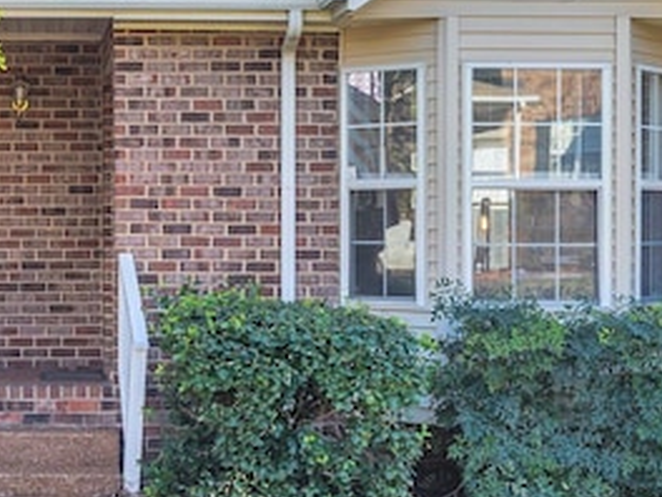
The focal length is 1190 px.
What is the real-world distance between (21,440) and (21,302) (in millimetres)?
2059

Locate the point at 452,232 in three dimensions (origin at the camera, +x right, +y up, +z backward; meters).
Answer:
(0.74, 0.10, -7.55)

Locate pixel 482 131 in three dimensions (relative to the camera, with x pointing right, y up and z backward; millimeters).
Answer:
(923, 723, -7621)

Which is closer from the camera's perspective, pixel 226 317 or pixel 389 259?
pixel 226 317

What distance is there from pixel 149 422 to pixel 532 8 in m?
3.53

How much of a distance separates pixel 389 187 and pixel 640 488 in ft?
7.83

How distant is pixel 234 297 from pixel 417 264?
1.38m

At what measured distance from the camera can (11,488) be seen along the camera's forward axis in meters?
6.78

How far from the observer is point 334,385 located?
642 centimetres

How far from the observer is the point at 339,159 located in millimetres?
7944

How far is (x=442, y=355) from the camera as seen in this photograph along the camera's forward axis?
284 inches

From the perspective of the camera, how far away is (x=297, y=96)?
25.9 feet

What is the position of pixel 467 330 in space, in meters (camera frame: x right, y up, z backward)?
(0.75, -0.46, -6.87)

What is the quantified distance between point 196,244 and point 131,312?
3.28ft

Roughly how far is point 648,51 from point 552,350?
7.99 feet

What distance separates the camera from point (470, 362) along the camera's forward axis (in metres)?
6.80

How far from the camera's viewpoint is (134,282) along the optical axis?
7.18 meters

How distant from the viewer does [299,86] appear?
25.9 feet

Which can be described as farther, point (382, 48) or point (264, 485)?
point (382, 48)

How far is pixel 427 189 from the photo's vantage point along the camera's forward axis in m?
7.69
